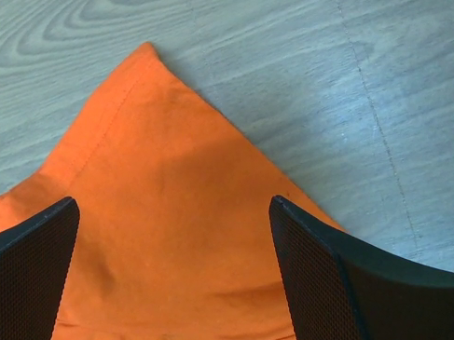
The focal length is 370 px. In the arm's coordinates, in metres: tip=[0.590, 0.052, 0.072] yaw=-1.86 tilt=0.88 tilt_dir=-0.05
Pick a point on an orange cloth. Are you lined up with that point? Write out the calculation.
Orange cloth: pixel (174, 294)
Where the gripper would land if lowered straight down: (199, 191)
Gap right in the image ≈ -0.016 m
Gap up in the image ≈ -0.059 m
Image right, in the arm's axes = (cos(yaw), sin(yaw)) = (cos(-1.86), sin(-1.86)) = (-0.285, -0.958)
Image up, in the arm's axes = (-sin(yaw), cos(yaw)) = (0.958, -0.285)
Move = gap right × image right + gap up × image up = -0.016 × (-0.285, -0.958) + (-0.059) × (0.958, -0.285) = (-0.052, 0.032) m
New position = tip + move = (0.590, 0.052) + (-0.052, 0.032) = (0.538, 0.084) m
Length of the move = √((-0.052)² + 0.032²) = 0.061 m
Lined up (within 0.02 m)? 0.061 ≥ 0.02, so no
